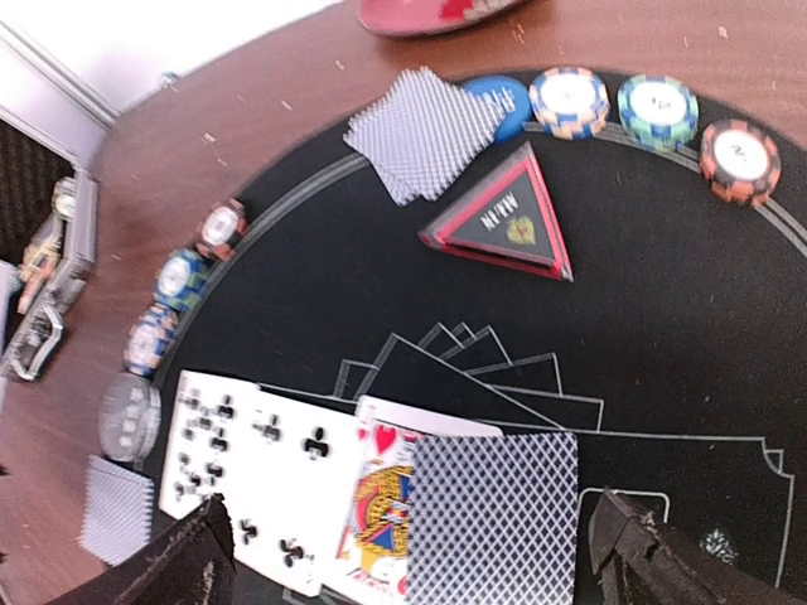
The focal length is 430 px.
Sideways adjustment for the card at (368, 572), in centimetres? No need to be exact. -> 2 centimetres to the left
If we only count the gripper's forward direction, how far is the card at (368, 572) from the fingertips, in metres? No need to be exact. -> 0.03 metres
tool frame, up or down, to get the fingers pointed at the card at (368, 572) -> down
